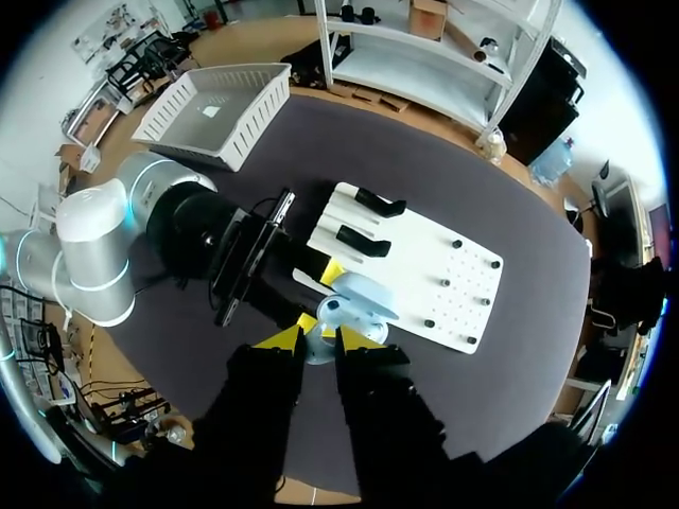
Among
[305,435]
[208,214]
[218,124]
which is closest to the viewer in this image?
[208,214]

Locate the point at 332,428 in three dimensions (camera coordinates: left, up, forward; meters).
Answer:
(-0.009, -0.270, 0.252)

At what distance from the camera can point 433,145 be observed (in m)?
0.341

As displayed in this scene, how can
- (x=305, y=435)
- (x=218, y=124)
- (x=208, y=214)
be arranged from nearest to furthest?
(x=208, y=214) → (x=305, y=435) → (x=218, y=124)

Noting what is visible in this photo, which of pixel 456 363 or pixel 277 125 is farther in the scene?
pixel 277 125

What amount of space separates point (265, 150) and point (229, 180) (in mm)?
84

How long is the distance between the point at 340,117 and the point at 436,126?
1.226 m

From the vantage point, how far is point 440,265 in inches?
11.30

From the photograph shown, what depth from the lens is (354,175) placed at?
337 mm

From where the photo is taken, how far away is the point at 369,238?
0.304 meters

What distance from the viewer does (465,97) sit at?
1.075 metres

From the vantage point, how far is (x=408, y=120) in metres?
1.225

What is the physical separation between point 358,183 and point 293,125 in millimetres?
175

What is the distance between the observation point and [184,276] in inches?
5.58

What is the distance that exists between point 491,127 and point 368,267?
140.6cm

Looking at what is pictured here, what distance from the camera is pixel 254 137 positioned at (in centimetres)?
35.5

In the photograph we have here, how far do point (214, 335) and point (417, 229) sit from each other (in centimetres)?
34.1

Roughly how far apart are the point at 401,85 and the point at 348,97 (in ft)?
1.248

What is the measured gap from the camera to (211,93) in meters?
0.427

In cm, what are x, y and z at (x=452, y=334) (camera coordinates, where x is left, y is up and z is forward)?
(-17.8, -12.4, 26.4)

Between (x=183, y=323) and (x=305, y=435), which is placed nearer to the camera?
(x=305, y=435)

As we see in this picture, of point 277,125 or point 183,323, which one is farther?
point 277,125

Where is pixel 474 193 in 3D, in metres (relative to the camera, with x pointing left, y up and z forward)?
(-0.254, 0.092, 0.316)
